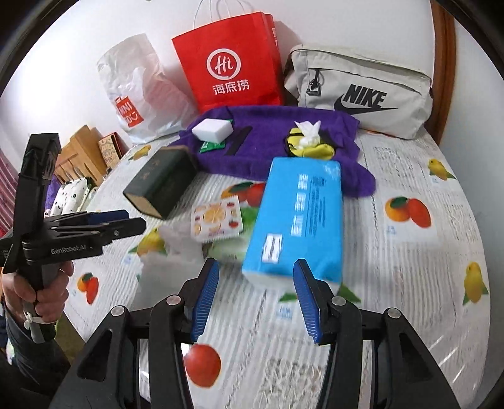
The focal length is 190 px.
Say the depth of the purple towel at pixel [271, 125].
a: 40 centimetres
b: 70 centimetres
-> a
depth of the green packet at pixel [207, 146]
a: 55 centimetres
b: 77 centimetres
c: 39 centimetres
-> c
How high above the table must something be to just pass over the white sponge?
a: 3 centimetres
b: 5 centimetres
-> b
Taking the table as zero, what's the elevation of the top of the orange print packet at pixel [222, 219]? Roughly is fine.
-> 3 centimetres
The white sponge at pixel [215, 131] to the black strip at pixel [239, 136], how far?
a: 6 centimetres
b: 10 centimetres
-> a
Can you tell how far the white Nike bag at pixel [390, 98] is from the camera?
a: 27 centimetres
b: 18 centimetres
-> a
